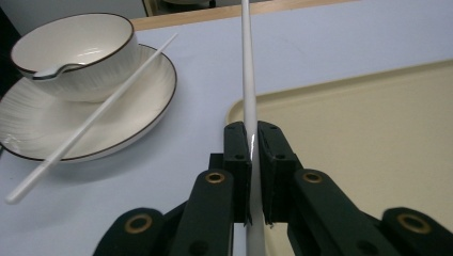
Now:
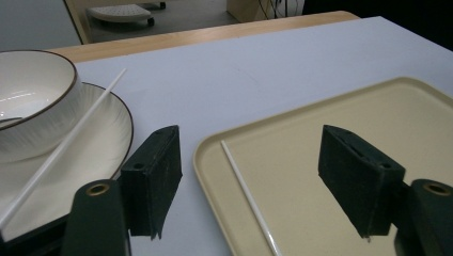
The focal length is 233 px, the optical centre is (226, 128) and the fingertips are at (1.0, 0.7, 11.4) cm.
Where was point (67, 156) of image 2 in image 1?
[123, 103]
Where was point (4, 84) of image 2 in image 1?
[81, 41]
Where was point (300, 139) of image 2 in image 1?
[340, 110]
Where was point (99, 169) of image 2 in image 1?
[144, 117]
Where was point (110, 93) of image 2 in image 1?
[161, 53]
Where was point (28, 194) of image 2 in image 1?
[88, 127]
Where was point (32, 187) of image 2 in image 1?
[91, 122]
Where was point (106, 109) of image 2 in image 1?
[157, 68]
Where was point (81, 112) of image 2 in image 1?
[136, 67]
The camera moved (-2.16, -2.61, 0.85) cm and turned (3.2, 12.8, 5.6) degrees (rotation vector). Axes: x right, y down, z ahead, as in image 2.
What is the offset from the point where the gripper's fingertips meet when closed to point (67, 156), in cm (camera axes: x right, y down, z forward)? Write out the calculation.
In image 1: (123, 103)
Lens distortion: small
Corrected for the turn = (123, 103) rotated by (-3.2, -12.8, -5.6) degrees = (52, 128)
Shift in y = 128 - 156 = -28 px
Pixels from centre = 128 - 128 = 0 px
Depth = (focal length · move down - pixels from centre · move ahead) / shift = (233 · (-2.61) - 0 · 0.85) / (-28) = (-608.13 - 0) / (-28) = -608.13 / (-28) = 21.7 cm
Right of the camera ≈ -15.0 cm
Down from the camera ≈ 2.7 cm
From the fingertips = (right, down, depth) - fingertips = (-15.0, 2.7, 21.7) - (1.0, 0.7, 11.4) = (-16.0, 2.0, 10.3) cm
Between the fingers? no
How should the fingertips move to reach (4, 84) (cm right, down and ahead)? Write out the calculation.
In image 1: (81, 41)
Lens distortion: small
Corrected for the turn = (81, 41) rotated by (-3.2, -12.8, -5.6) degrees = (-10, 60)
Shift in y = 60 - 84 = -24 px
Pixels from centre = 60 - 128 = -68 px
Depth = (focal length · move down - pixels from centre · move ahead) / shift = (233 · (-2.61) - (-68) · 0.85) / (-24) = (-608.13 - (-57.8)) / (-24) = -550.33 / (-24) = 22.9 cm
Right of the camera ≈ -22.0 cm
Down from the camera ≈ -4.3 cm
From the fingertips = (right, down, depth) - fingertips = (-22.0, -4.3, 22.9) - (1.0, 0.7, 11.4) = (-23.0, -5.0, 11.5) cm
Between the fingers? no
